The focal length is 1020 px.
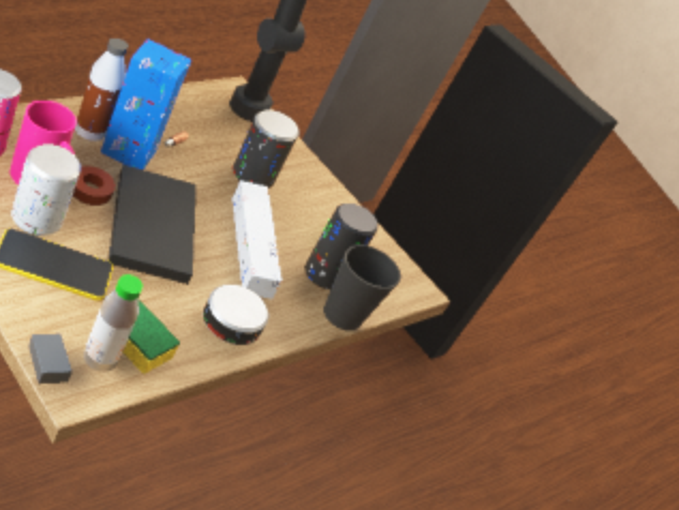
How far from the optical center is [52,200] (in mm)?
1327

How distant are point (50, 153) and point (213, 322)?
1.038ft

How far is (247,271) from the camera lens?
4.799 ft

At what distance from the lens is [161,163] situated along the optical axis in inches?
62.88

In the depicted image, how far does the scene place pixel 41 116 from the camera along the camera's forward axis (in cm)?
142.3

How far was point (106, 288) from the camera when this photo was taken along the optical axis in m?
1.344

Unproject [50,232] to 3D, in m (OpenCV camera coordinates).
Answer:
(-0.397, -0.030, 1.372)

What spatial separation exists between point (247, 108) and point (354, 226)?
1.305 feet

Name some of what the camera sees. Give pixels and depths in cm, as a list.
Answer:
- sponge (151,341): 127.6 cm

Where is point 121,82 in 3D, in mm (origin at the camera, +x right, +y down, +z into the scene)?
(-327, -261, 1511)

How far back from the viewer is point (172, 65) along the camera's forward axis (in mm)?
1470

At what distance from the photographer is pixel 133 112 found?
4.916ft

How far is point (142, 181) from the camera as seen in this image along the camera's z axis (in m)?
1.514

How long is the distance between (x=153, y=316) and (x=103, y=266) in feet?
0.390
